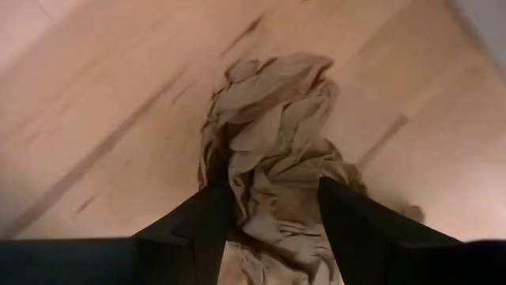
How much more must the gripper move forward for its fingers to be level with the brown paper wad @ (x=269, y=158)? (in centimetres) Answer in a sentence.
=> For the fingertips to be even with the brown paper wad @ (x=269, y=158), the arm must advance 0.5 centimetres.
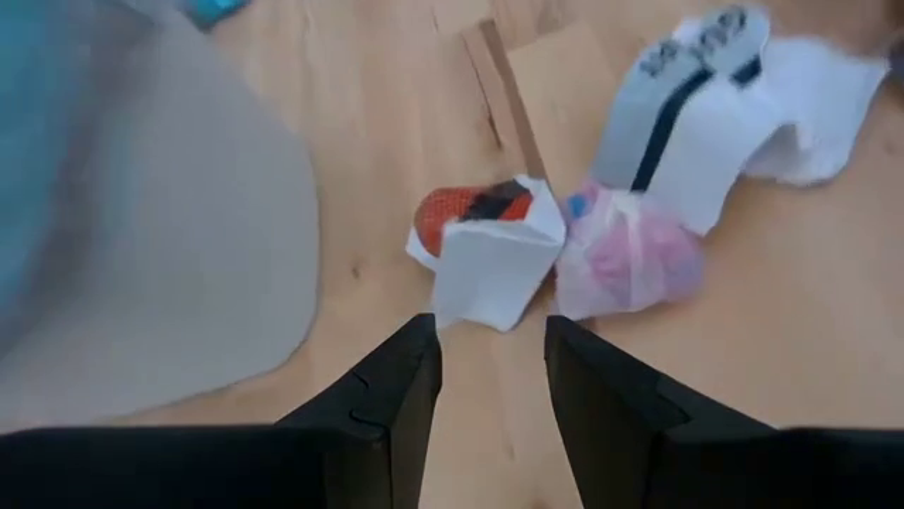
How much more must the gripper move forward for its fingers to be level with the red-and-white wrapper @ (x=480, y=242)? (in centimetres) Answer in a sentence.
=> For the fingertips to be even with the red-and-white wrapper @ (x=480, y=242), the arm must advance 6.7 centimetres.
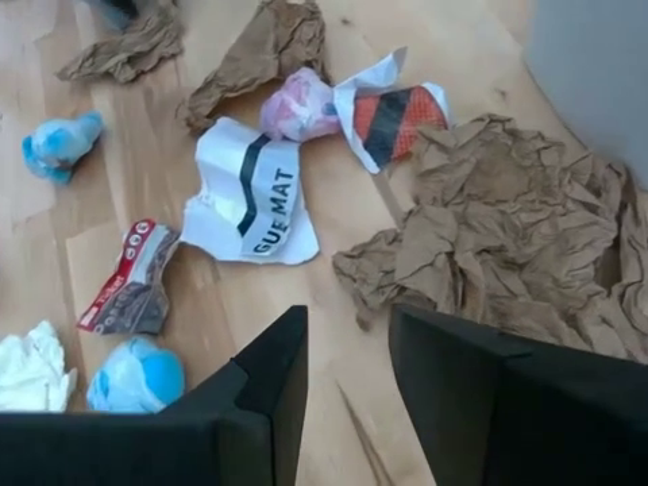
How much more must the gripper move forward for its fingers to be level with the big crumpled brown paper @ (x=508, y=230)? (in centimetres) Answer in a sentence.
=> For the fingertips to be even with the big crumpled brown paper @ (x=508, y=230), the arm must advance 13.8 centimetres.
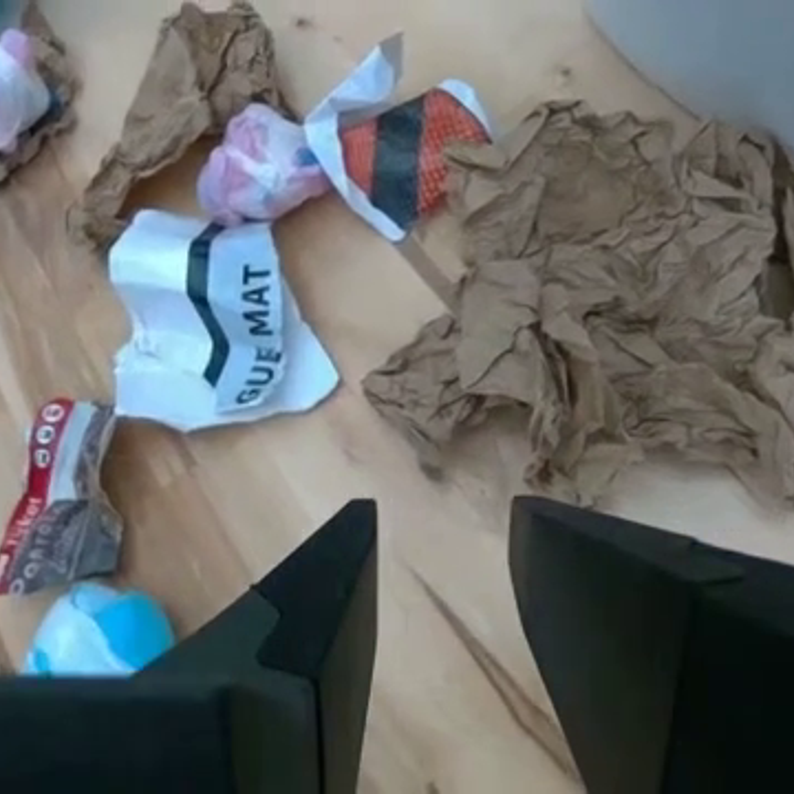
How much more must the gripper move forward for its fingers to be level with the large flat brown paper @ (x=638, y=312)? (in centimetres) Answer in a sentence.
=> For the fingertips to be even with the large flat brown paper @ (x=638, y=312), the arm must advance 15.1 centimetres.
